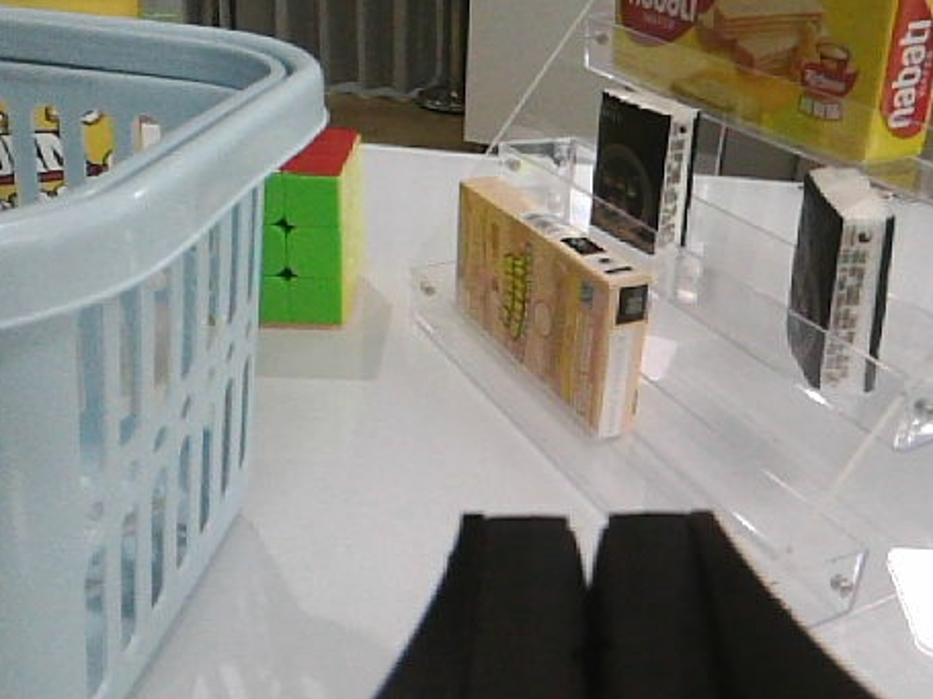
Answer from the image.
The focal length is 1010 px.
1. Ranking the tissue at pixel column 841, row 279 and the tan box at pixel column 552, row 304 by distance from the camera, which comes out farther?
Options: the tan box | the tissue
the tan box
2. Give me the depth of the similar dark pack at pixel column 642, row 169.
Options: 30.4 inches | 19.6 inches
19.6 inches
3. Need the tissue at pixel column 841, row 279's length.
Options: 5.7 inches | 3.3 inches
3.3 inches
